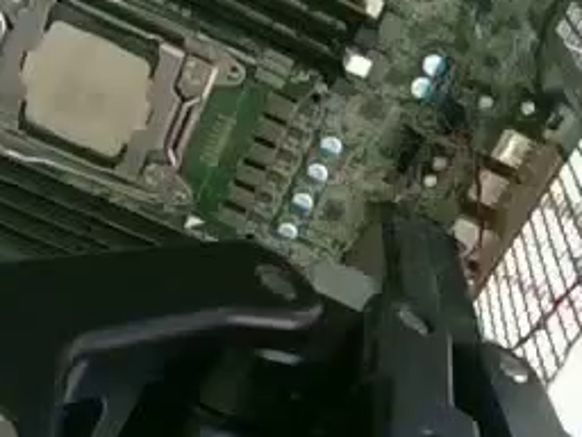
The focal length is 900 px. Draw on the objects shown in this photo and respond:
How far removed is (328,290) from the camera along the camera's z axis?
5.20 inches

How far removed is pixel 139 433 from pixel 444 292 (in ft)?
0.191

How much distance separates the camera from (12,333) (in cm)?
8.7

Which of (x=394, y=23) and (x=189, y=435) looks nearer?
(x=189, y=435)

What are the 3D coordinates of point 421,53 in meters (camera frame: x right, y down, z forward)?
(0.049, -0.061, 0.339)

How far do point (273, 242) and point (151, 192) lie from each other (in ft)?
0.178

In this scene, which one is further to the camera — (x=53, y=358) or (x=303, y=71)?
(x=303, y=71)

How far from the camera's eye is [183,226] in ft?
1.249

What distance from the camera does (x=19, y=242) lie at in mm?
390

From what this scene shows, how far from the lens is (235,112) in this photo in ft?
1.167

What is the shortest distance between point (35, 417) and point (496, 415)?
0.062m

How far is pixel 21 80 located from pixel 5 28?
0.064ft

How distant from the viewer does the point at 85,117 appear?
1.161 ft

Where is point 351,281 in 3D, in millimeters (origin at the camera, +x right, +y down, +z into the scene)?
(9, 10, 140)

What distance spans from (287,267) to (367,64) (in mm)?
214

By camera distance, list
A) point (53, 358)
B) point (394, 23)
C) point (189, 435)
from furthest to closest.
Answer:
point (394, 23), point (189, 435), point (53, 358)

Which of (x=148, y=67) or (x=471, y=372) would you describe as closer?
(x=471, y=372)

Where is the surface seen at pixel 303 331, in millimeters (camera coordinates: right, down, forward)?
(2, 14, 113)

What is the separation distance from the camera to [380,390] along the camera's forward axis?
0.329 feet

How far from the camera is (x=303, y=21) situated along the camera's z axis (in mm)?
335

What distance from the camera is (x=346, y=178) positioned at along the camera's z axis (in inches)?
14.34

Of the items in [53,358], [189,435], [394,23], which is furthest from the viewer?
[394,23]

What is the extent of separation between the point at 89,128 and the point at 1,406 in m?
0.288
